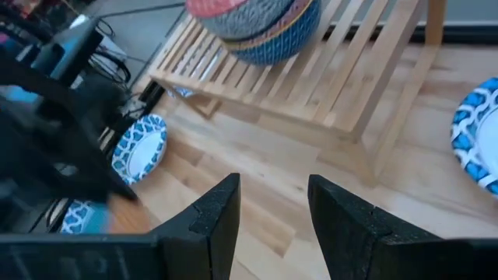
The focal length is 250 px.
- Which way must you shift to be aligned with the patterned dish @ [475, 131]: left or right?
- Right
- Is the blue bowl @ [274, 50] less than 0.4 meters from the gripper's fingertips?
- Yes
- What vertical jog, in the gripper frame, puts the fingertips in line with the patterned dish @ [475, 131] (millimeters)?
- 38 millimeters down
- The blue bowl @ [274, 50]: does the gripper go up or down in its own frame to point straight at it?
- Up
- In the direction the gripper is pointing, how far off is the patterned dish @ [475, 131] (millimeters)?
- 190 millimeters
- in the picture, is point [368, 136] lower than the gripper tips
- No
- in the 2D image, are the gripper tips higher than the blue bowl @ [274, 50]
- No
